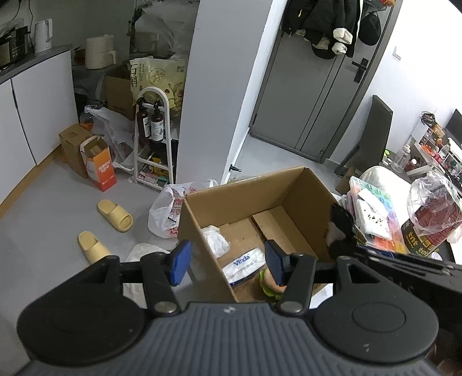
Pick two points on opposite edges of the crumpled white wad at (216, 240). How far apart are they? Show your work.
Actual size ≈ 4.2 cm
Opposite edges: (208, 226), (224, 254)
Size in the image = √((224 - 208)² + (254 - 226)²) = 32 px
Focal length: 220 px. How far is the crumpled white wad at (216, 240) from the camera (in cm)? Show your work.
Distance from the camera = focal length × actual size / size in the image = 220 × 4.2 / 32 = 28.9 cm
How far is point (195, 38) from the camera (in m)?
0.628
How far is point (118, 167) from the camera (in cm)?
113.6
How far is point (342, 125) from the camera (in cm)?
156.4
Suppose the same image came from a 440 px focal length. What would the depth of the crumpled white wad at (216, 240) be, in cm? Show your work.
Distance from the camera = focal length × actual size / size in the image = 440 × 4.2 / 32 = 57.8 cm
